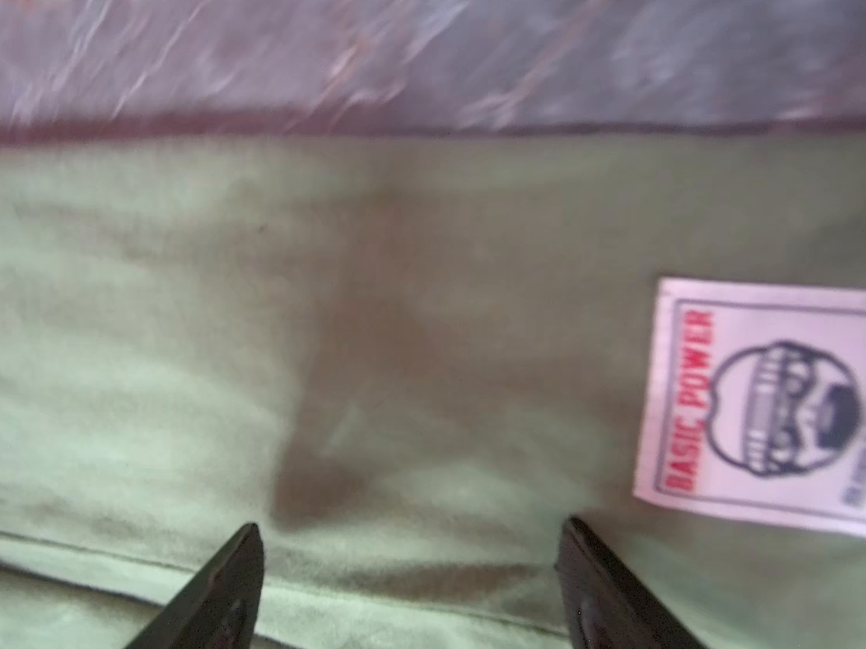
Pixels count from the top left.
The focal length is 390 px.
What left/right and up/down correction puts the white label at (786, 407) dead ahead of the jaws? Report lengths in cm. Answer in a sentence. Answer: The alignment correction needed for the white label at (786, 407) in the gripper frame is 8.0 cm right and 3.7 cm up.
